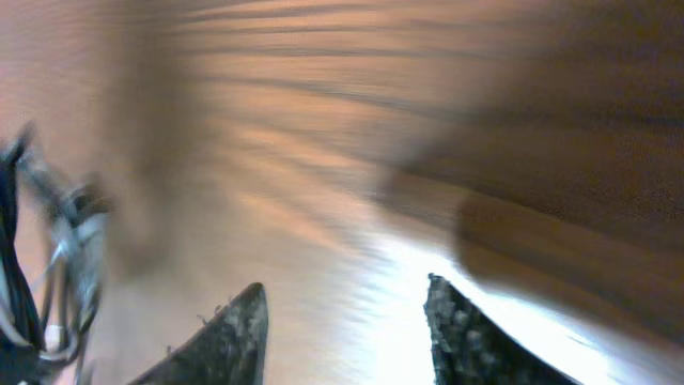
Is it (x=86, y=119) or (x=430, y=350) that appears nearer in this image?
(x=430, y=350)

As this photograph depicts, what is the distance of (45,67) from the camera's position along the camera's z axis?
11.66 inches

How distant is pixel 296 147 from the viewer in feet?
0.445

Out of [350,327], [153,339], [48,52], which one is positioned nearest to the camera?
[350,327]

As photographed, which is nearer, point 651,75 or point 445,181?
point 651,75

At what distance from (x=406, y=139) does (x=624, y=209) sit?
0.186 ft

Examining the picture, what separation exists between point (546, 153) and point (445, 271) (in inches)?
1.76

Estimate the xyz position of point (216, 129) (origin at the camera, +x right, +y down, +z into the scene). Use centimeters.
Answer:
(-5.8, -2.9, 16.5)

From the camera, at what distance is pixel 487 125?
9.3cm

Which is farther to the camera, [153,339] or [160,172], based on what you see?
[153,339]

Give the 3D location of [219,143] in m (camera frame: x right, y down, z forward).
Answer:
(-0.057, -0.022, 0.166)

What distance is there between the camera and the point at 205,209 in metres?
0.183

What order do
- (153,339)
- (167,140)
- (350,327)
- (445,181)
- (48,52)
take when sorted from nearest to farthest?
(445,181) → (350,327) → (167,140) → (153,339) → (48,52)

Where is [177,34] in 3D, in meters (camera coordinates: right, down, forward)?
(-0.080, -0.077, 0.171)

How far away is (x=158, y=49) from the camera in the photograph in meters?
0.184

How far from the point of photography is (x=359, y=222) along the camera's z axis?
0.124m

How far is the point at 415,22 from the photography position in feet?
0.327

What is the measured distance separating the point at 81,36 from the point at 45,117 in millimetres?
129

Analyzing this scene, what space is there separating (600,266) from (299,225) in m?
0.099

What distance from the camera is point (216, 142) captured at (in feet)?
0.547

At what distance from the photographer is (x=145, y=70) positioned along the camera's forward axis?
195mm

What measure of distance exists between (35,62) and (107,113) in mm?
148

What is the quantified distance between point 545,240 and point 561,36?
0.049 meters
